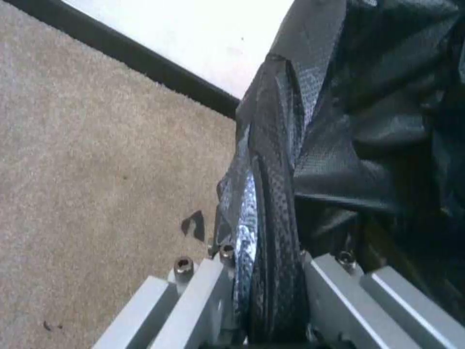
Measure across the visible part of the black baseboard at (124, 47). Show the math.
Physical size ≈ 4.9 cm
Opposite edges: (118, 60), (129, 39)
Apparent size = √((129 − 118)² + (60 − 39)²) = 24 px
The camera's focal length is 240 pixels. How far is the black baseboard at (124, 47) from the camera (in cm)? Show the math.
Distance = focal length × physical size / apparent size = 240 × 4.9 / 24 = 49.0 cm
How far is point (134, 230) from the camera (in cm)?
42.5
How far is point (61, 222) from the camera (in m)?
0.38
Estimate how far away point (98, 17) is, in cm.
45.6
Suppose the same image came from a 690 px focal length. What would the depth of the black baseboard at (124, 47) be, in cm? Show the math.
Distance = focal length × physical size / apparent size = 690 × 4.9 / 24 = 140.9 cm
